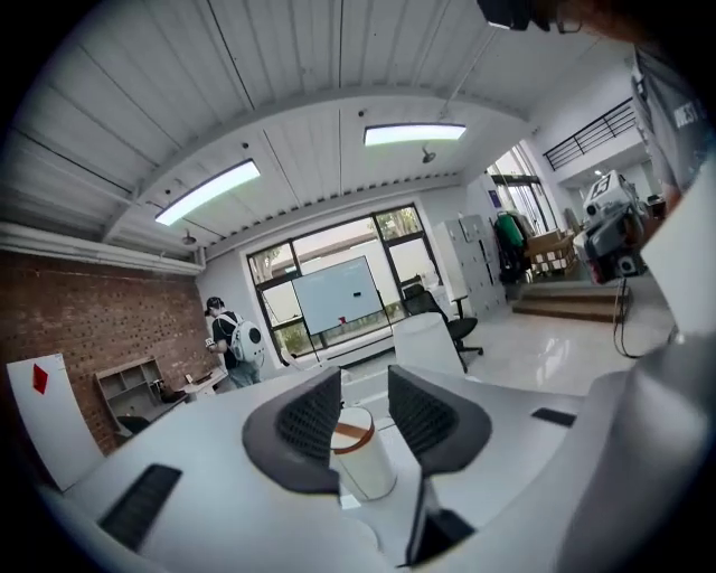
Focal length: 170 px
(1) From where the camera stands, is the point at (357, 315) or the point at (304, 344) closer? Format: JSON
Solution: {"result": "point at (357, 315)"}
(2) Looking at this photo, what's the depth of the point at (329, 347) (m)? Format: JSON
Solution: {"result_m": 3.04}
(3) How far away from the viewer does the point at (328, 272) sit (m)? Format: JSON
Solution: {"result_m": 2.54}
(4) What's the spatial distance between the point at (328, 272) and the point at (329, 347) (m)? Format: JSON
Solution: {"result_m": 1.46}
